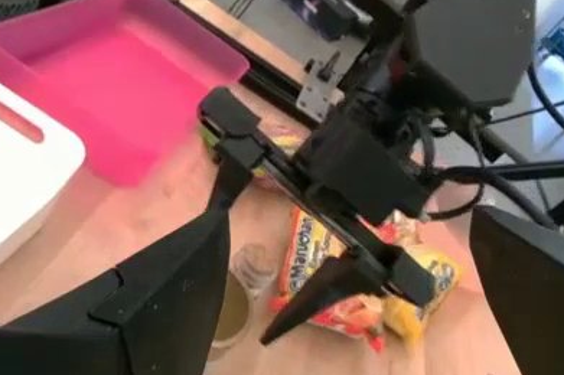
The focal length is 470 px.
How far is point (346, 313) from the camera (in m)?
0.447
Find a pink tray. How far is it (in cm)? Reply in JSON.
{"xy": [108, 58], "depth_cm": 57.3}
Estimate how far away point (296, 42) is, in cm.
309.3
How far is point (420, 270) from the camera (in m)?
0.283
